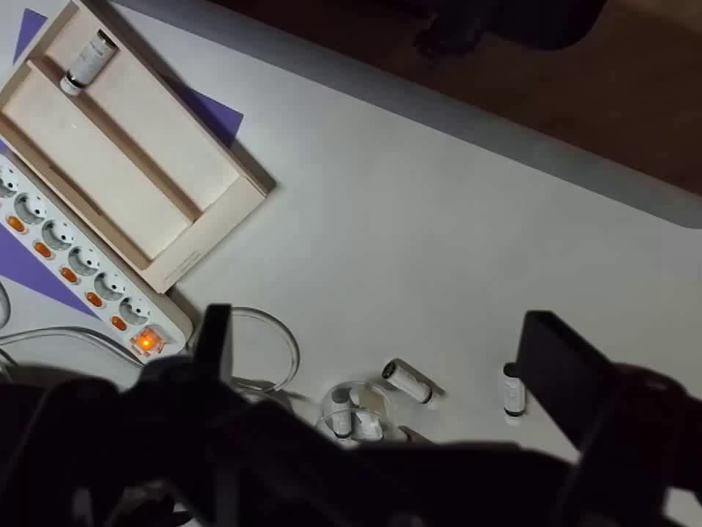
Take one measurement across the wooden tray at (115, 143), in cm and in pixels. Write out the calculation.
True span ≈ 28.7 cm
Opposite edges: (30, 45), (214, 245)
Span in pixels = √((214 - 30)² + (245 - 45)²) = 272 px
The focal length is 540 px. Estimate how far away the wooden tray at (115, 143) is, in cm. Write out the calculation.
Depth = focal length × true span / span in pixels = 540 × 28.7 / 272 = 57.0 cm
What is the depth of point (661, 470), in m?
0.083
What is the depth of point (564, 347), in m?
0.137
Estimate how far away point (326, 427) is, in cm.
72.9
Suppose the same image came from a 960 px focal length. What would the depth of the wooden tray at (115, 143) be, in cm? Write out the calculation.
Depth = focal length × true span / span in pixels = 960 × 28.7 / 272 = 101.3 cm
